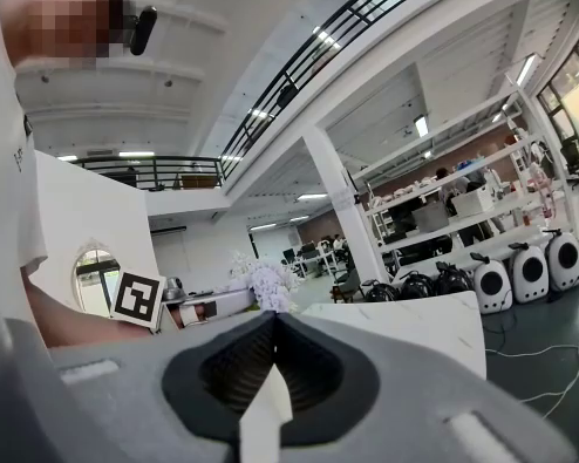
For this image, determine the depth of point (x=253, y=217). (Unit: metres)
Roughly 5.539 metres.
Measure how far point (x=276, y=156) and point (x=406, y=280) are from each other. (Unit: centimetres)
My estimate is 229.9 centimetres.
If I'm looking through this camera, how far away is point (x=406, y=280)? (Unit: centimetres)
Depth: 152.5 centimetres.
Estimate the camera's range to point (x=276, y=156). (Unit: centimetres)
That's 253.2 centimetres.
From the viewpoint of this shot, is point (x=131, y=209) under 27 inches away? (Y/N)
N.
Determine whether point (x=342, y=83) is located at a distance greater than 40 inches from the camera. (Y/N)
Y.
